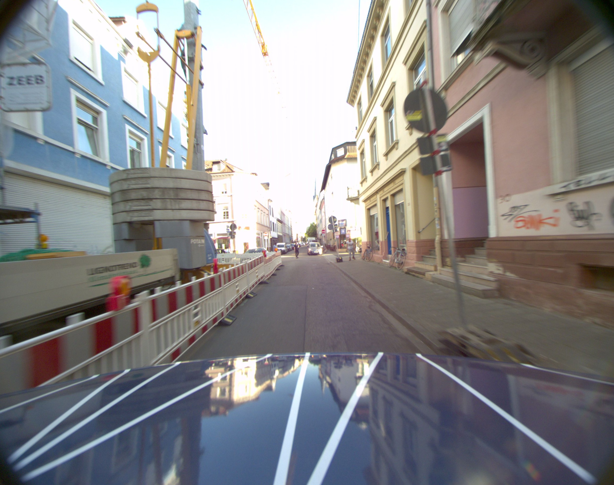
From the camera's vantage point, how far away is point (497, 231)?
445cm

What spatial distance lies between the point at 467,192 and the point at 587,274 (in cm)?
353

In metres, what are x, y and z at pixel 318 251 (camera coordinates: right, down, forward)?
(1.20, 0.78, 26.07)

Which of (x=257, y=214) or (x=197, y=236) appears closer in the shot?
(x=197, y=236)

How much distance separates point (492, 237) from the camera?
15.0 feet

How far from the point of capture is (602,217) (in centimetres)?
286

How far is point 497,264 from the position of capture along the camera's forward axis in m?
4.43

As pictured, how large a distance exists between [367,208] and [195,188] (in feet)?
35.2

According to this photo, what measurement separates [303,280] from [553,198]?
771 centimetres

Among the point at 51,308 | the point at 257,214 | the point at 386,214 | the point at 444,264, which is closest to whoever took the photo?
the point at 51,308

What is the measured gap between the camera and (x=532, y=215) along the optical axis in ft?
12.3

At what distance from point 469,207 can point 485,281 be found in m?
2.18

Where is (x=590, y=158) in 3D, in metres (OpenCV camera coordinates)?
(4.03, -1.23, 3.07)

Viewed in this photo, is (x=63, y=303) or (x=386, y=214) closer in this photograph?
(x=63, y=303)

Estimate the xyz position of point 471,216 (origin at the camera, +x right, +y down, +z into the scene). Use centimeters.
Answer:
(453, -79, 599)

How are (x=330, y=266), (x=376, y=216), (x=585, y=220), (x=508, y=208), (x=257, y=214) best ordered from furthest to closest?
(x=257, y=214), (x=330, y=266), (x=376, y=216), (x=508, y=208), (x=585, y=220)

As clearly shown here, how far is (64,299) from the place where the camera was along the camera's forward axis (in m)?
2.34

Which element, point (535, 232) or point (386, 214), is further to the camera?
point (386, 214)

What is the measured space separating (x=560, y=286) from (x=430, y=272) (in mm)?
3530

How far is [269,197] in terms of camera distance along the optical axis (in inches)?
1763

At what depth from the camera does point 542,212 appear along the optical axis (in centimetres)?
359

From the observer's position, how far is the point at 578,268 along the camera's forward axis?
3.10m

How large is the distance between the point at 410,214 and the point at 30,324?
9.20m
